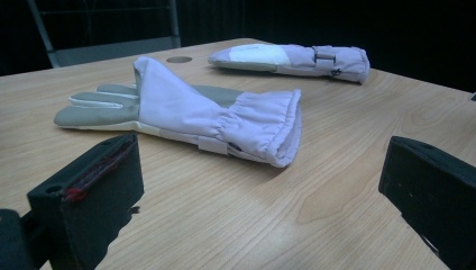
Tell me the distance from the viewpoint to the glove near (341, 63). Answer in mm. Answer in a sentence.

That's 365 mm.

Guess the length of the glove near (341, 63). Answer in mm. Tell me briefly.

About 227 mm.

